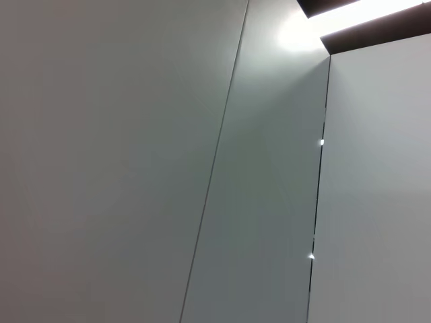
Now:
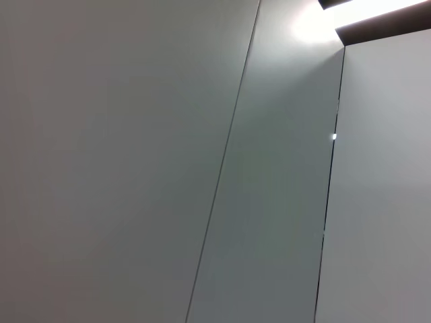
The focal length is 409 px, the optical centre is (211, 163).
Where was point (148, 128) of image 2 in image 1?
[138, 138]
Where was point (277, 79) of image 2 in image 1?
[265, 88]
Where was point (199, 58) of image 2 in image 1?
[186, 69]
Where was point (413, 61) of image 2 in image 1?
[397, 68]
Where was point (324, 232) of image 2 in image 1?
[314, 236]
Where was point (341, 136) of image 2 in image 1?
[329, 144]
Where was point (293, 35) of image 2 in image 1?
[279, 44]
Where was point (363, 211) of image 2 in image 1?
[352, 216]
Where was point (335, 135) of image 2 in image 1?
[322, 141]
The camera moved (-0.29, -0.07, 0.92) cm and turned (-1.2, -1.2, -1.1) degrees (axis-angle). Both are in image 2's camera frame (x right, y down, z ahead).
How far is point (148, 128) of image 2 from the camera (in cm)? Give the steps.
Same point in image 1: (138, 138)
Lens distortion: small
Without the rotation = (138, 138) rotated by (1.2, 1.2, 1.1) degrees = (147, 128)
Shift in x = 147 - 148 = -1 px, too small to triangulate
Depth by eye ~ 51.5 cm
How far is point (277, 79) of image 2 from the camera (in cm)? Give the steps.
Same point in image 1: (265, 88)
Lens distortion: small
Without the rotation = (265, 88) rotated by (1.2, 1.2, 1.1) degrees = (276, 80)
Shift in x = 276 - 277 = -1 px, too small to triangulate
Depth by eye ~ 78.6 cm
